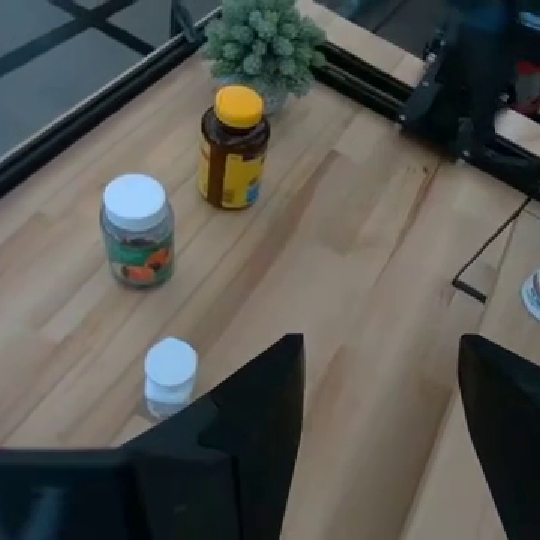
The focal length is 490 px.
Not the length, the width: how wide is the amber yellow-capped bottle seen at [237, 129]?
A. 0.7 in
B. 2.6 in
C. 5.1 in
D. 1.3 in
B
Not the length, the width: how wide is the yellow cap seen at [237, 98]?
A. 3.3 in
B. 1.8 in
B
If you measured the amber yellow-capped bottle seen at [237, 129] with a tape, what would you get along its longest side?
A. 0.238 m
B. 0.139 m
B
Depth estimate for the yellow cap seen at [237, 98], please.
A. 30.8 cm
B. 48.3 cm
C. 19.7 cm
B
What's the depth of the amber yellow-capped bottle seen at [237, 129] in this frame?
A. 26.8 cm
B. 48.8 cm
B
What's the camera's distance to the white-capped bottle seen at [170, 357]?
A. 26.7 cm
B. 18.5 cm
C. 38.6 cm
C
